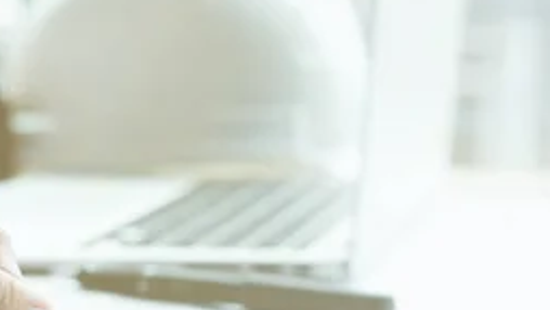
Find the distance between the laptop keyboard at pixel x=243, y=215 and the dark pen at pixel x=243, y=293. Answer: 12.5 centimetres.
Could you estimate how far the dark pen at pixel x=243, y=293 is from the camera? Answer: 95.3 centimetres.
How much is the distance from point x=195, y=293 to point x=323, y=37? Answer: 29.4 centimetres.
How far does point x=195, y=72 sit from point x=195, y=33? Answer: 2.0 centimetres.
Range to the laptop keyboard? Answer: 107.4 centimetres.
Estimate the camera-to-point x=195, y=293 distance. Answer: 96.1 centimetres.
